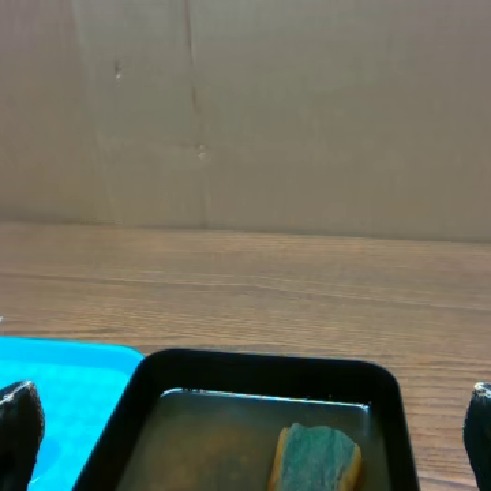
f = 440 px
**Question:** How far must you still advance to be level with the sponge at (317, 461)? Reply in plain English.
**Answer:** Measured along the approach axis, the fingertips are short of the sponge at (317, 461) by 10.8 centimetres.

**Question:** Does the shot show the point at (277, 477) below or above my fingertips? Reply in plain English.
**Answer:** The point at (277, 477) appears below the fingertips in the shot.

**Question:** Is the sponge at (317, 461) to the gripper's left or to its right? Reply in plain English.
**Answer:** The sponge at (317, 461) lies to the gripper's right.

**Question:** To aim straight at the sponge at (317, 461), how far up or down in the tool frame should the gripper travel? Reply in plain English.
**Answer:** To line the gripper up with the sponge at (317, 461) in its own frame, it must move 14.9 centimetres down.

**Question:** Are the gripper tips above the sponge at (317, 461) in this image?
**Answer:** Yes.

